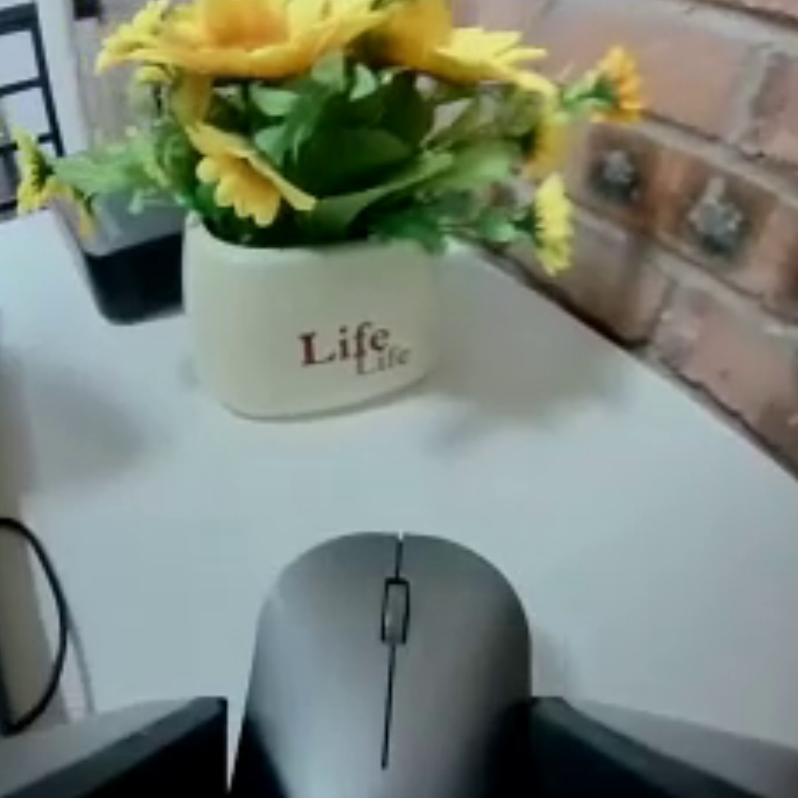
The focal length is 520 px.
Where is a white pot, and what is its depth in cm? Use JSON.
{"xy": [302, 327], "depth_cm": 20.4}
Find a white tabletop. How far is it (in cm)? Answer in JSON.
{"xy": [757, 523], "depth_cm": 20.0}
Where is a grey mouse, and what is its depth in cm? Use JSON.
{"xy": [372, 789], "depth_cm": 7.6}
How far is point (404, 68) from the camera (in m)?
0.153
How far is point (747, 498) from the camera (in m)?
0.210
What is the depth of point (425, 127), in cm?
17.2
